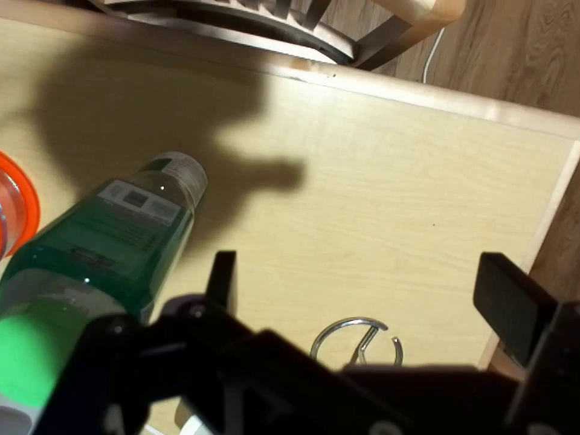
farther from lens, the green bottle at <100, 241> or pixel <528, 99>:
Pixel <528, 99>
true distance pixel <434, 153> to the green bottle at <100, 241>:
43.0 cm
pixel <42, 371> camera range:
21.5 cm
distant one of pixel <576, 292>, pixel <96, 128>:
Pixel <576, 292>
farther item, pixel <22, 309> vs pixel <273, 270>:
Pixel <273, 270>
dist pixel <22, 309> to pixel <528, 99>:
147.8 cm
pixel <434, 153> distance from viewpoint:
56.9 cm
